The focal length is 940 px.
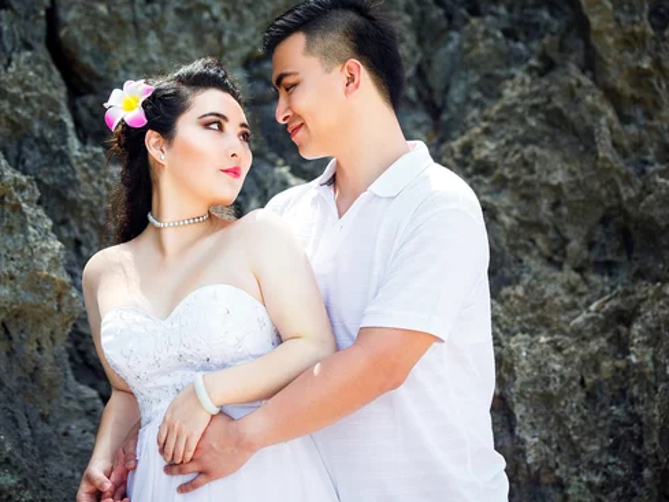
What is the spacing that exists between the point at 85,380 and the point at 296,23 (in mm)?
1915

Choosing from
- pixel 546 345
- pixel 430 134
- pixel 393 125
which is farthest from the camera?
pixel 430 134

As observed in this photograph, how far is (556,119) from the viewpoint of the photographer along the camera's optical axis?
4492mm

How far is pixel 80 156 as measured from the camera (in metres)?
4.34

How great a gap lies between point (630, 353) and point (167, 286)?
2.00 m

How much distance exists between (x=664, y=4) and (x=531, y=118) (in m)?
0.82

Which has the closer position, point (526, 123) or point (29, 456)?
point (29, 456)

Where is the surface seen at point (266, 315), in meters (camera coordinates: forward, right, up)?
(3.01, -0.22, -0.21)

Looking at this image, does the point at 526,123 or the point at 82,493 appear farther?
the point at 526,123

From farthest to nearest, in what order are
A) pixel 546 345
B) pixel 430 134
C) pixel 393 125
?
pixel 430 134 > pixel 546 345 > pixel 393 125

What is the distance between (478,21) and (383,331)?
2647mm

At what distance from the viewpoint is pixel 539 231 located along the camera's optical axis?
4.35 metres

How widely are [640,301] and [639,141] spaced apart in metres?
0.80

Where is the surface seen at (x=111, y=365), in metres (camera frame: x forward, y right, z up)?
(3.18, -0.76, -0.39)

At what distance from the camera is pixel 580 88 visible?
443 centimetres

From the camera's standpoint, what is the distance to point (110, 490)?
3.06 meters

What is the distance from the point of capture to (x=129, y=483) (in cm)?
311

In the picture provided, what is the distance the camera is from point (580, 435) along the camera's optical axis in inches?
155

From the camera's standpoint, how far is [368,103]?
3420 mm

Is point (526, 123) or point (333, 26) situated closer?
point (333, 26)

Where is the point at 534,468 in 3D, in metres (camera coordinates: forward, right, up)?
(3.90, 0.83, -0.90)

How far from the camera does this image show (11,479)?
12.0ft

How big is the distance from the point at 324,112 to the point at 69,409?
69.3 inches
